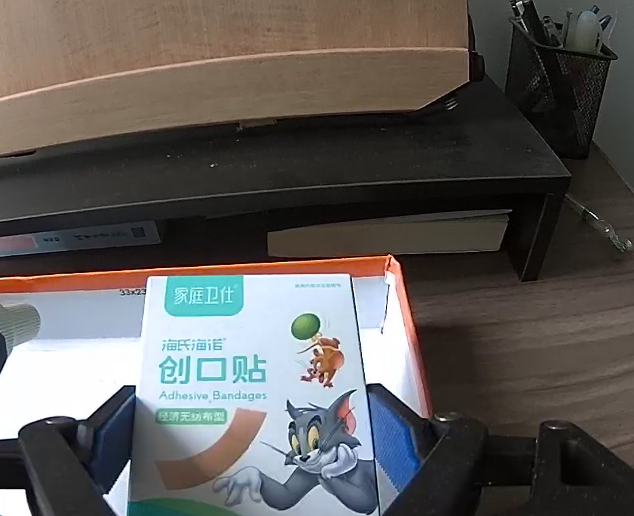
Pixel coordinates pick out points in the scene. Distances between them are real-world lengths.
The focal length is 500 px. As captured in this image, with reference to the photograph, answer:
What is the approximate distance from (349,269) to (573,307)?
0.15 meters

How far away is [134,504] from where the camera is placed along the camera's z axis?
10.4 cm

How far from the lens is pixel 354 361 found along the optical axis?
136 mm

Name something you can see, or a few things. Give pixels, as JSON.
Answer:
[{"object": "mesh pen pot", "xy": [559, 83]}]

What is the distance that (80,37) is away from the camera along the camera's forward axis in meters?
0.24

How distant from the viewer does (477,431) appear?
89 millimetres

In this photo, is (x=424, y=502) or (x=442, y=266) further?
(x=442, y=266)

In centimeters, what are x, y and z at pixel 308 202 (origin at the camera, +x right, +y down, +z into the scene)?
(-0.4, -2.6, 24.1)

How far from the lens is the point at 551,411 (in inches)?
8.93

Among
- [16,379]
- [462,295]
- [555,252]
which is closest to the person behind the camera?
[16,379]

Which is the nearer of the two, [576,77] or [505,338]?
[505,338]

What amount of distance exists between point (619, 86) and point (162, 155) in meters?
0.46

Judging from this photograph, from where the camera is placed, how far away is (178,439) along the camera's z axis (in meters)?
0.12

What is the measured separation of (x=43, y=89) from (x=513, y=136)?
0.27 m

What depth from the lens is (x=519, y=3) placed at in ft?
1.08

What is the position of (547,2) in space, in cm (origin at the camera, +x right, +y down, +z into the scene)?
(21.6, -22.9, 38.2)

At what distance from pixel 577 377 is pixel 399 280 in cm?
11.8

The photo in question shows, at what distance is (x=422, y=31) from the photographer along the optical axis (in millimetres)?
261
